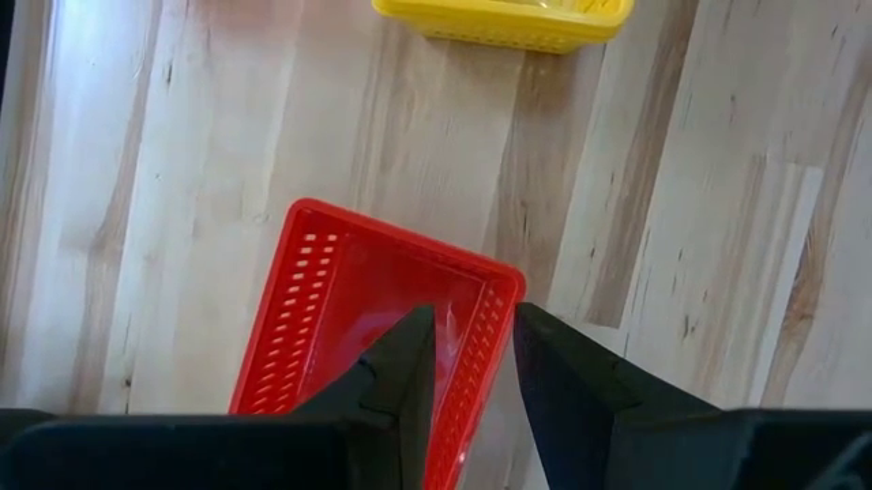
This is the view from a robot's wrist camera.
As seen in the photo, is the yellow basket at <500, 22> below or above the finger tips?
In the photo, the yellow basket at <500, 22> is above the finger tips.
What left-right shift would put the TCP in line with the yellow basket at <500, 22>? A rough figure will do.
Roughly 2 centimeters right.
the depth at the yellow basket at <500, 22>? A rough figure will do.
Approximately 21 centimeters.
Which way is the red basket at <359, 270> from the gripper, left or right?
Pretty sure it's left.
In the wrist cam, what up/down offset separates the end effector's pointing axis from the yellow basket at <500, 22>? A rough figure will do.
Looks like 9 centimeters up.
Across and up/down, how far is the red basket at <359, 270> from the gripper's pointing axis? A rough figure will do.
You'd move 6 centimeters left and 5 centimeters down.
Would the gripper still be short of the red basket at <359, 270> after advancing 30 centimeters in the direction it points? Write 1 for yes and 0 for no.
0
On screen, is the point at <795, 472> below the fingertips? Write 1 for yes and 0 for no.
1.
